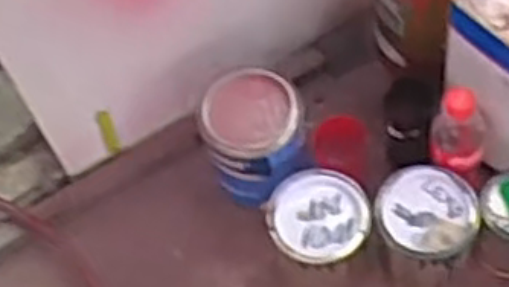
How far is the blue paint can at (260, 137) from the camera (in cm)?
109.8
